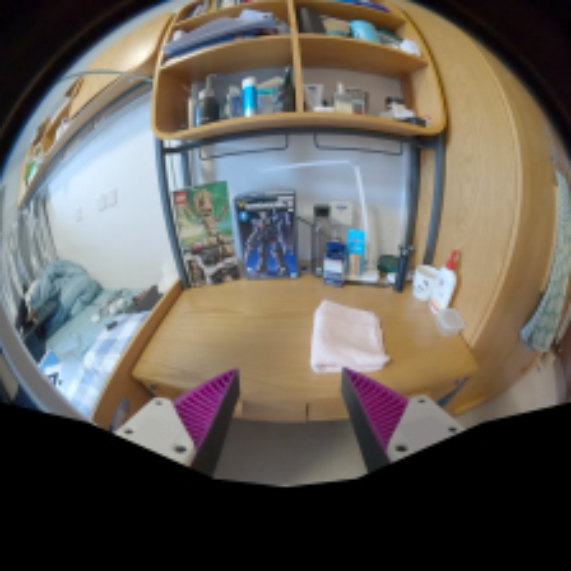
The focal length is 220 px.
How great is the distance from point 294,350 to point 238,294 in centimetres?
31.4

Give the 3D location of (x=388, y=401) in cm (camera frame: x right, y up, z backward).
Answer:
(5.5, -6.3, -9.9)

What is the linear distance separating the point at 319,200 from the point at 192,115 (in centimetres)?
56.3

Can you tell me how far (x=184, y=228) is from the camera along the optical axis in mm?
700

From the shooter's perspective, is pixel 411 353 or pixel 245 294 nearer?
pixel 411 353

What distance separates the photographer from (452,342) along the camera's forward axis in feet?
1.55

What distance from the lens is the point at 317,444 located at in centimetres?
91.5

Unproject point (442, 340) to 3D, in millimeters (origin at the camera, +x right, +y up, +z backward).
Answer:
(431, -153, -489)

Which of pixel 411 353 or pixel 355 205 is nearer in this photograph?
pixel 411 353

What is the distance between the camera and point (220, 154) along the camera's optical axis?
0.73 m

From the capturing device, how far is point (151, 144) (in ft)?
2.27

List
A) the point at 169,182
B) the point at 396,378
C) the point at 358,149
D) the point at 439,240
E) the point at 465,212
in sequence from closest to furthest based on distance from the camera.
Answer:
the point at 396,378 < the point at 465,212 < the point at 439,240 < the point at 358,149 < the point at 169,182

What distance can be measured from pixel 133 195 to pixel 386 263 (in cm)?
117.1

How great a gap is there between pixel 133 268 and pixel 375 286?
3.987 feet

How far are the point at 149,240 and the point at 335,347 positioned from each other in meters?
1.00

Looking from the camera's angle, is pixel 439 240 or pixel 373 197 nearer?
pixel 439 240

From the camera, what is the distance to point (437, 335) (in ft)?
1.67

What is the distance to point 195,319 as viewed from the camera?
0.64 metres

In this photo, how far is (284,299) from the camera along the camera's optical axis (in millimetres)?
708

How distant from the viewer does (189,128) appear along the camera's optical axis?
453 millimetres

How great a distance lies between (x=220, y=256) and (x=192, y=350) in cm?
36.5

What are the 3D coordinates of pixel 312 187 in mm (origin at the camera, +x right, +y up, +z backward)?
(100, 371, -792)

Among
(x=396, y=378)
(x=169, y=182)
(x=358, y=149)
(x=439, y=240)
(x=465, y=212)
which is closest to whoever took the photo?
(x=396, y=378)
